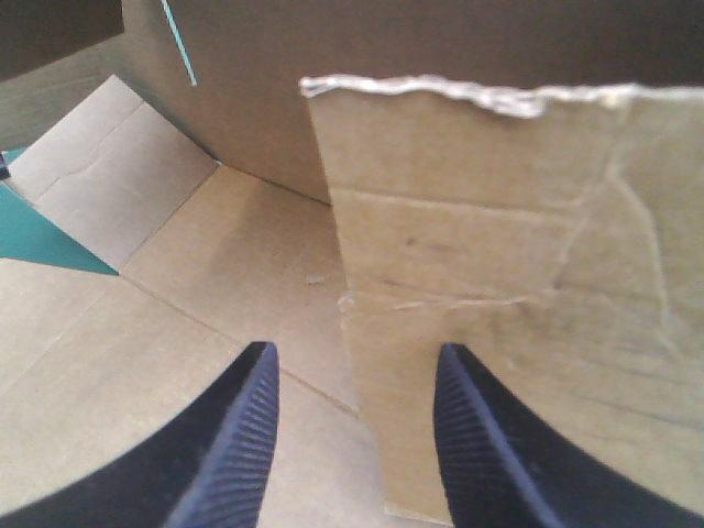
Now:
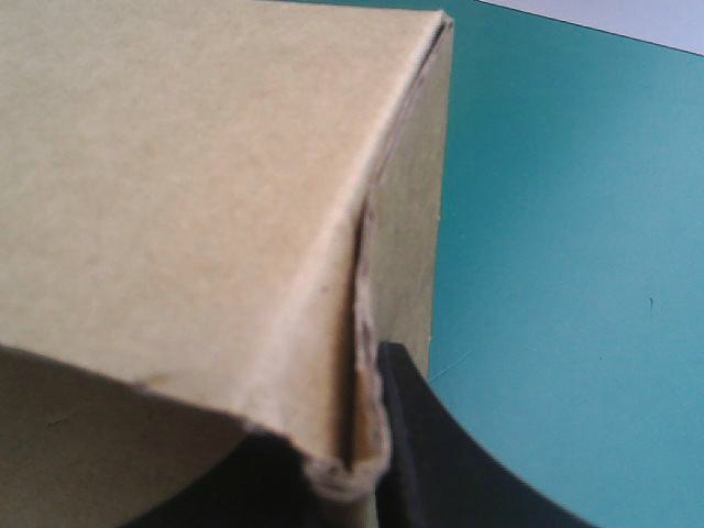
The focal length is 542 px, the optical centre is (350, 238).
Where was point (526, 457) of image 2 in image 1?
out of view
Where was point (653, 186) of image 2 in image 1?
out of view
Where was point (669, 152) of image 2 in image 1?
out of view
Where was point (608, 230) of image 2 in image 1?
out of view
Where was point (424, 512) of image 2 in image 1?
on the gripper
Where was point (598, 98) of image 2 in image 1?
out of view
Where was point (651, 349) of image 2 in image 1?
out of view
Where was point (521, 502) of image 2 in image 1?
on the gripper
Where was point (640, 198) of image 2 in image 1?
out of view
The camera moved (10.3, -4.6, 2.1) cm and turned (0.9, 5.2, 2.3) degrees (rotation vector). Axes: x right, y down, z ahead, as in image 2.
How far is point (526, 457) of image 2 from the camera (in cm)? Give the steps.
In image 1: out of view, so can't triangulate
Depth ≈ 22.9 cm
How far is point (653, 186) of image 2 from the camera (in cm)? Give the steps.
In image 1: out of view, so can't triangulate
Depth ≈ 31.0 cm
